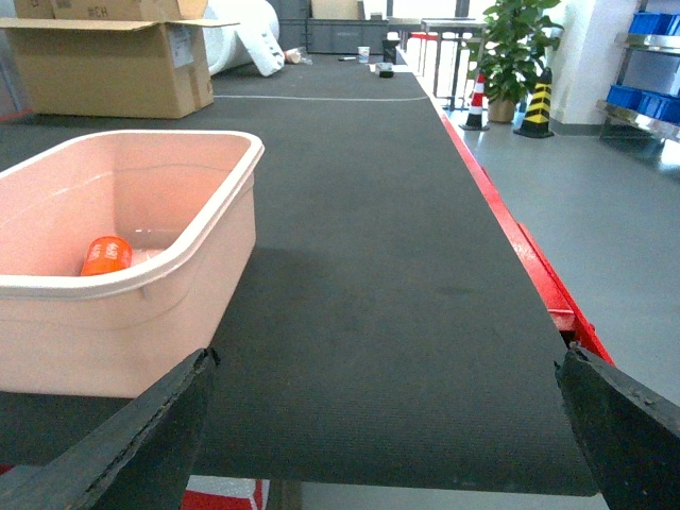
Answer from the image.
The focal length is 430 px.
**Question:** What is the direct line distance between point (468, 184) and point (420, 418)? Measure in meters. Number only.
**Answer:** 0.57

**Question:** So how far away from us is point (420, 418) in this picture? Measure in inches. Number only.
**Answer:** 14

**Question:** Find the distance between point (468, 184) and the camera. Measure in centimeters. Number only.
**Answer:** 82

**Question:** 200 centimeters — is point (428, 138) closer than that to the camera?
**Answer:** Yep

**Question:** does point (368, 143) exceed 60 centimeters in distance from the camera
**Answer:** Yep

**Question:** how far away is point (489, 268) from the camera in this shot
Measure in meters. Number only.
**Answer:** 0.55

